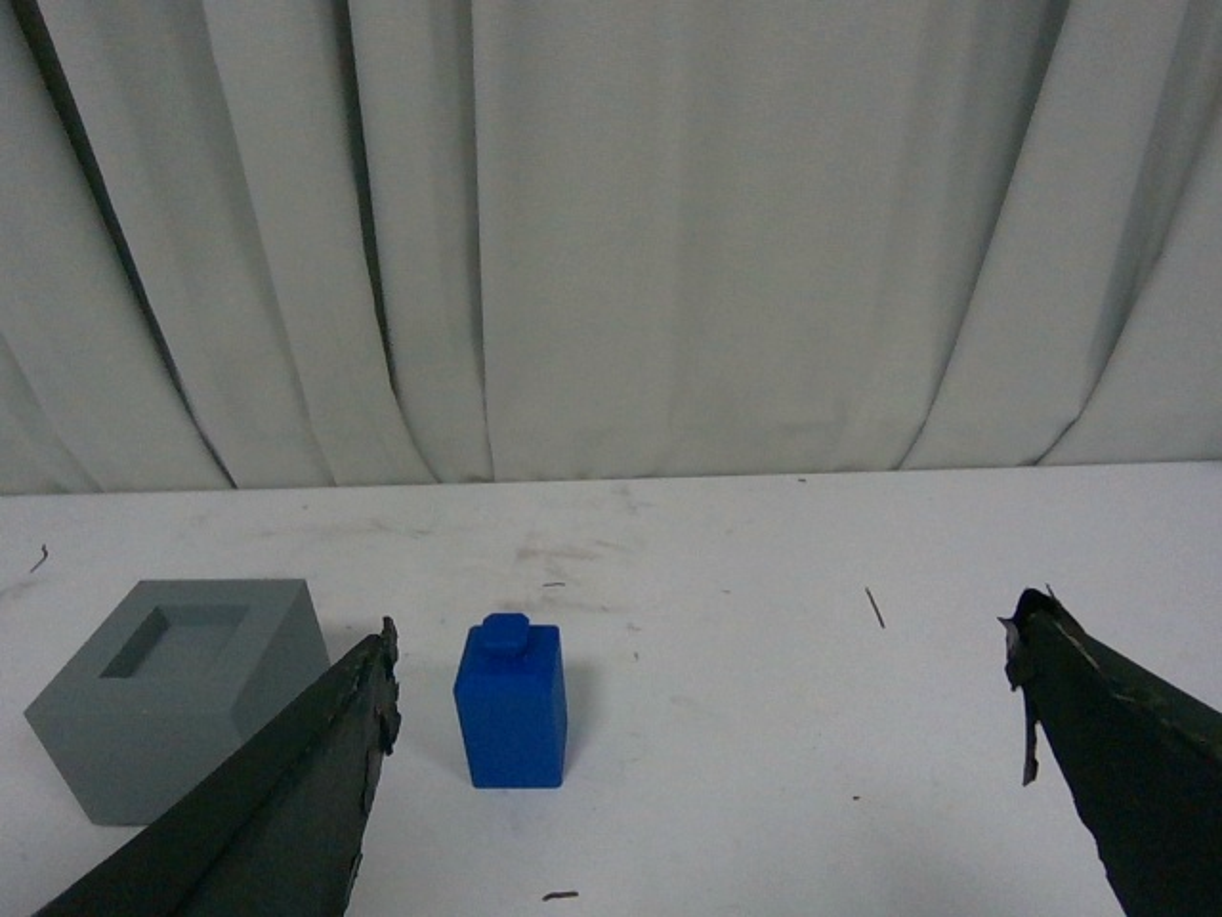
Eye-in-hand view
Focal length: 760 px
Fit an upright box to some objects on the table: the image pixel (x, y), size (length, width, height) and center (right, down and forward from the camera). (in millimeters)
blue carton: [510, 703]; [49, 34, 89]; [-46, 121, 365] mm

